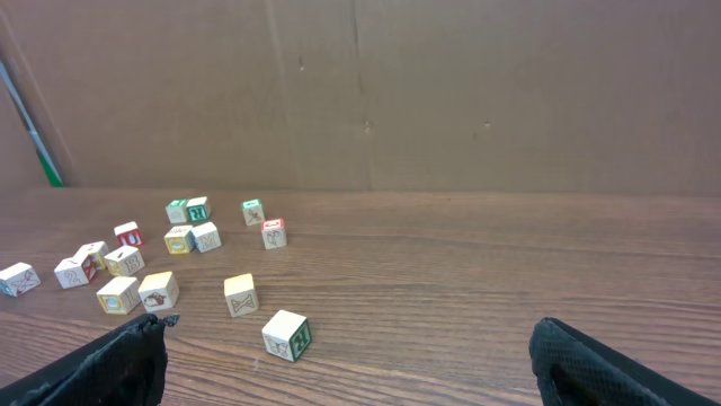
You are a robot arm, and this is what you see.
- I'm curious how wide the pale wooden cube at <286, 331> is. Measure in millimeters. Digits only.
= 43
- What is the distance between the yellow-faced cube at <178, 237> and the pale wooden cube at <286, 331>, measured point to point, in millimeters? Digits only.
= 277
- Estimate the camera's range to the pale wooden cube at <286, 331>. Measure in millimeters. Digits only.
= 319
- closest to cam between the yellow-faced cube at <178, 237> and the plain cube at <159, 292>?
= plain cube
